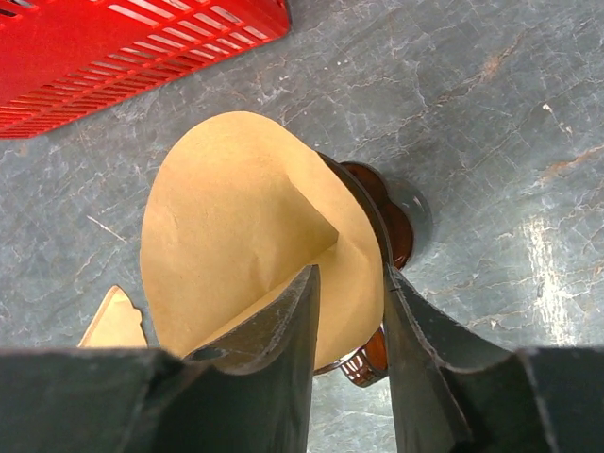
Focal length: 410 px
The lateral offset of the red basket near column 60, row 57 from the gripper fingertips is 221 mm left.
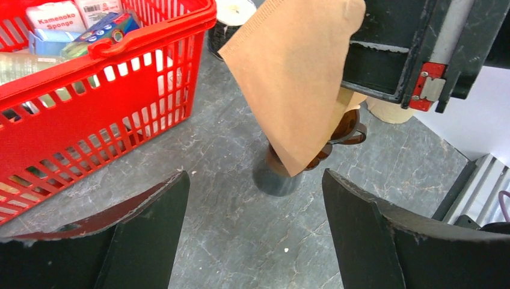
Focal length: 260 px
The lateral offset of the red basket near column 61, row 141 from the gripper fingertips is 240 mm left.
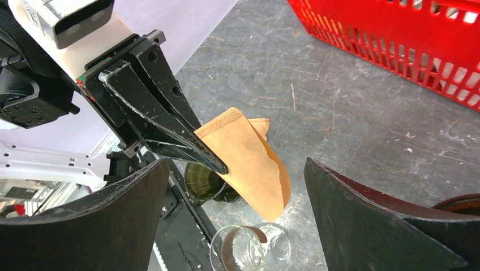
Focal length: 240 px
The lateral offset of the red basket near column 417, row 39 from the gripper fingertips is 226 mm right.
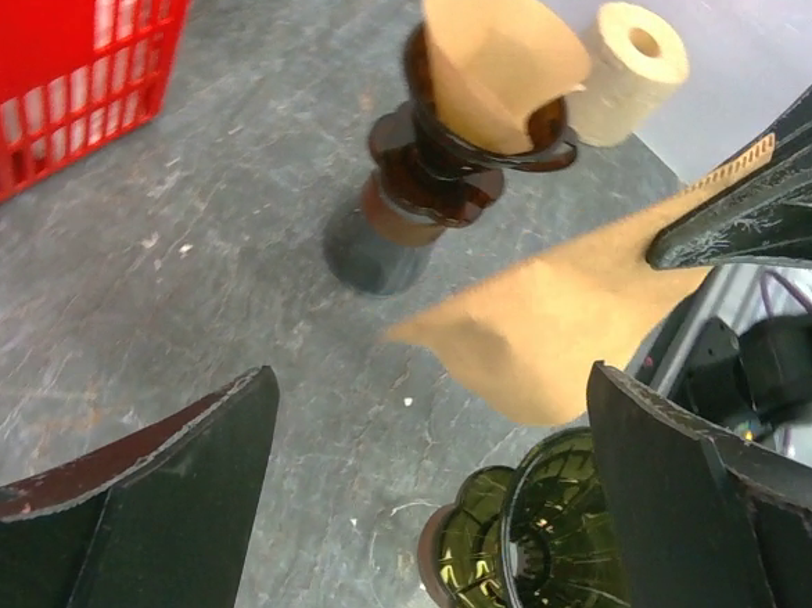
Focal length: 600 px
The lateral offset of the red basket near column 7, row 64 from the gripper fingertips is 217 mm left.
